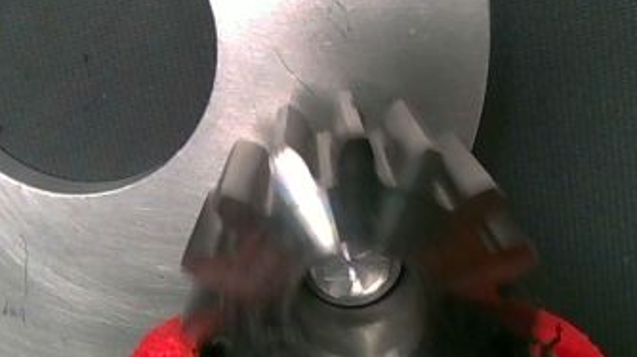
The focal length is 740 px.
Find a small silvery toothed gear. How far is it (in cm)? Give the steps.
Position in the image: (338, 233)
Endpoints: (198, 222), (442, 310)
Span in the image = √((442 − 198)² + (310 − 222)²) = 259 px
Real span ≈ 2.9 cm
Depth = focal length × real span / span in the image = 740 × 2.9 / 259 = 8.3 cm
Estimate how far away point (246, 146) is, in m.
0.094
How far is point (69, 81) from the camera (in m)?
0.127
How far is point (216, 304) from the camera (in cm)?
8.3
